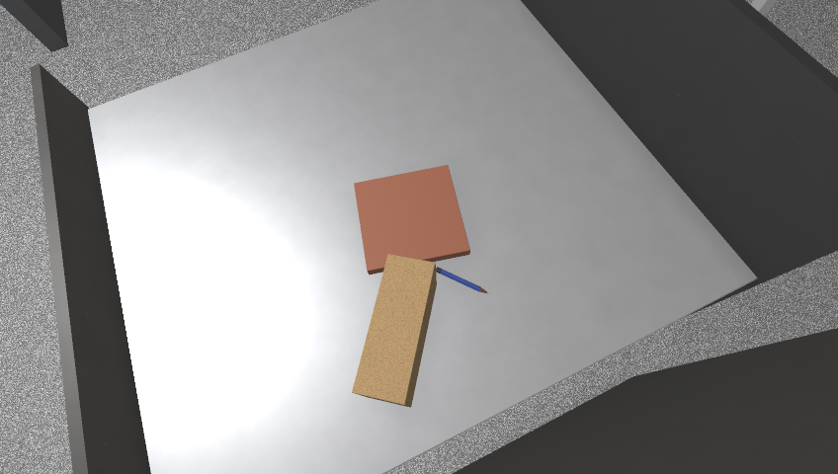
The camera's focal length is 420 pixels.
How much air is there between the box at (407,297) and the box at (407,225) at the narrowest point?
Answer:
Roughly 1.5 cm
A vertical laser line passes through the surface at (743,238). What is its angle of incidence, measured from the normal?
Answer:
Roughly 90 deg
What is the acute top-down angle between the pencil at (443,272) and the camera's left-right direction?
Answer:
Roughly 27 deg
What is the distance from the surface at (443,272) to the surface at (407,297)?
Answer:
Roughly 15.1 cm
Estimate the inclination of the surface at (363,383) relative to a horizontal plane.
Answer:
Roughly 0 deg
